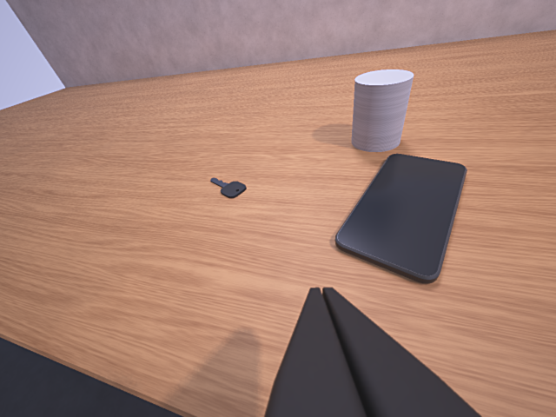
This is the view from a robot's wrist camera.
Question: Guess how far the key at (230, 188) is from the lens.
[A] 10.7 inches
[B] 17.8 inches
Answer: [A] 10.7 inches

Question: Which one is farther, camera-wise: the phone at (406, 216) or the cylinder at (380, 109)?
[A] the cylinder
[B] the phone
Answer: [A] the cylinder

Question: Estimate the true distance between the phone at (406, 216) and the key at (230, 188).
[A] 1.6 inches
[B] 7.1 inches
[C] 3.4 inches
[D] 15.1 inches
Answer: [B] 7.1 inches

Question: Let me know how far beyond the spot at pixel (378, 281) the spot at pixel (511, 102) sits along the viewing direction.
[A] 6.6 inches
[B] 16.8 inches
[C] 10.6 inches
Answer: [A] 6.6 inches

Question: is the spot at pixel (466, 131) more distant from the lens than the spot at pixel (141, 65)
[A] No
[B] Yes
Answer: [A] No

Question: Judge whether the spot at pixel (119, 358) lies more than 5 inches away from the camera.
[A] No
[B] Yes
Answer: [B] Yes

